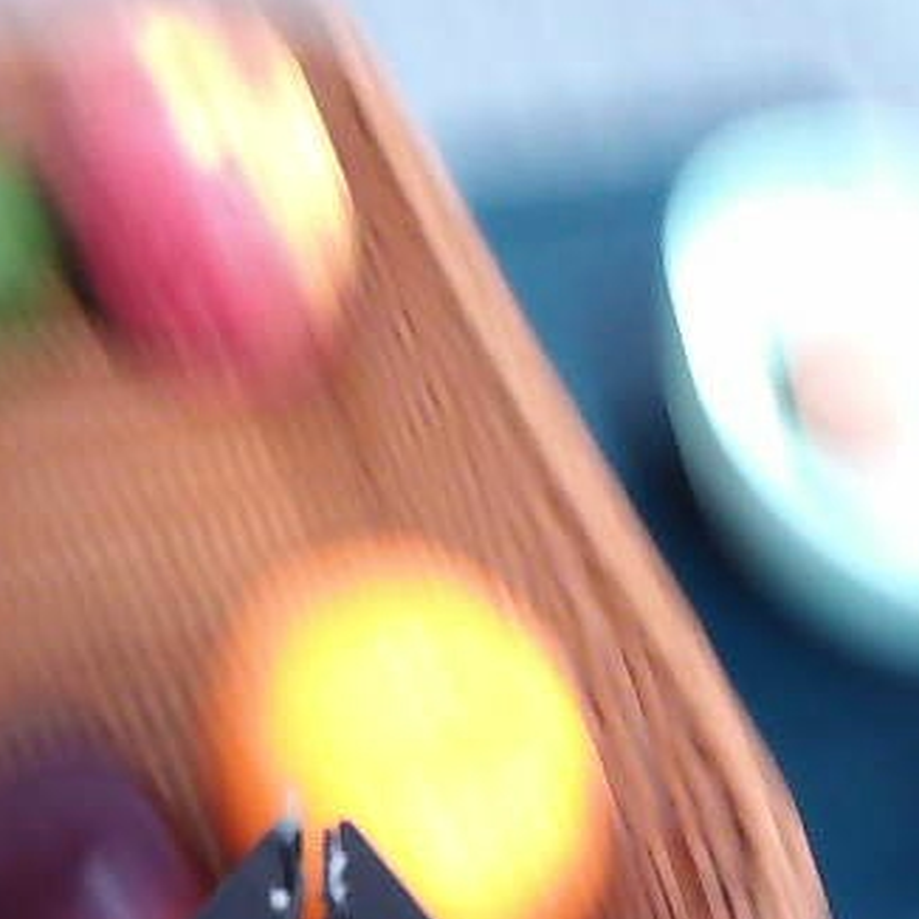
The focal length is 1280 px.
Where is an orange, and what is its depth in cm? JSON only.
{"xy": [390, 697], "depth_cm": 24.8}
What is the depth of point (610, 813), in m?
0.276
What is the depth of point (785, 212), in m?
0.369
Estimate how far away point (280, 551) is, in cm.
33.9
